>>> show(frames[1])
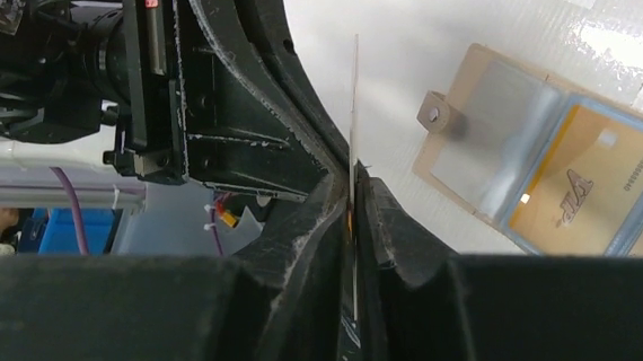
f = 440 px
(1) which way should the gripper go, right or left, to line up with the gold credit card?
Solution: Right
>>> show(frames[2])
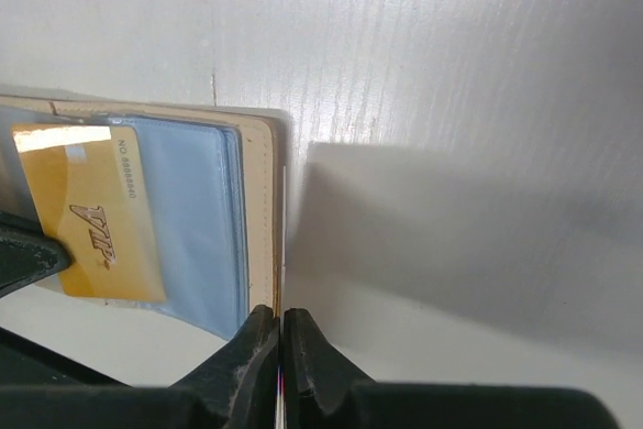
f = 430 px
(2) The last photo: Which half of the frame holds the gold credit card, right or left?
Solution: Left
